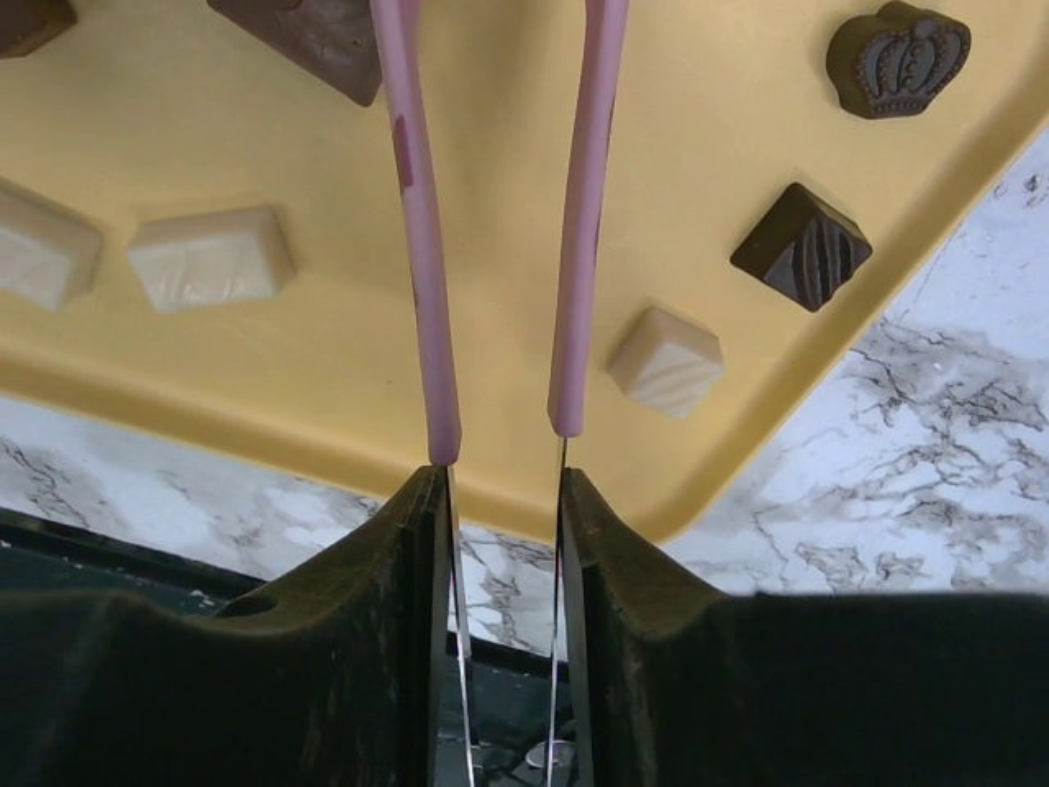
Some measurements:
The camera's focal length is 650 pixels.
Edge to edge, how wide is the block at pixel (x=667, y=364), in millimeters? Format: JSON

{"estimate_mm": 29}

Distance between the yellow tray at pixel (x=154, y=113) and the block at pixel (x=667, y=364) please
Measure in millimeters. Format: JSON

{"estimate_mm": 146}

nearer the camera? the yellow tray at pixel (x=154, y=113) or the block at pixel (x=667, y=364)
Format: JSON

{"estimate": "yellow tray"}

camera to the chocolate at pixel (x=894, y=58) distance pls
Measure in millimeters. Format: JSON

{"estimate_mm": 143}

